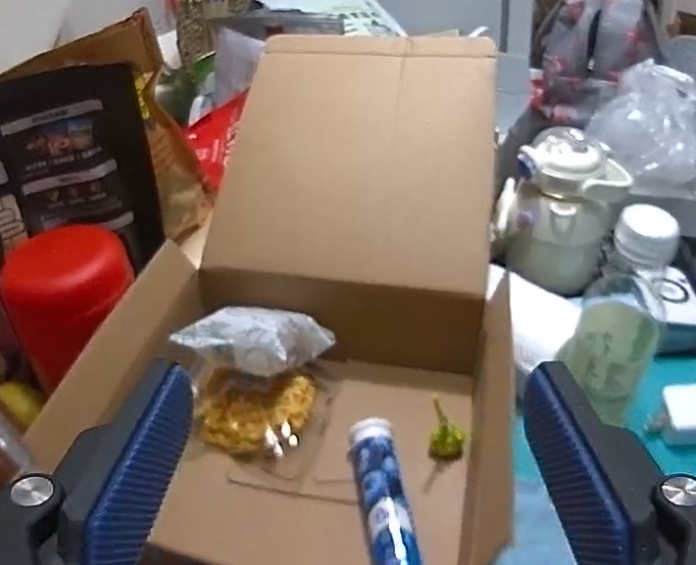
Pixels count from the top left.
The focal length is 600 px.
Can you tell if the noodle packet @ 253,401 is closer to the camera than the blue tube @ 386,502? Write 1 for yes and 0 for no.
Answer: 0
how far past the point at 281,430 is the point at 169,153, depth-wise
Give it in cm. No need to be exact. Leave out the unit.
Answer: 7
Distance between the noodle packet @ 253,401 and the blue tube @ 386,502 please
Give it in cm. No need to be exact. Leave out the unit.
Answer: 13
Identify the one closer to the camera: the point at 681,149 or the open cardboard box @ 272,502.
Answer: open cardboard box @ 272,502
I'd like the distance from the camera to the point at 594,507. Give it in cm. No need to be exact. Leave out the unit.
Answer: 9
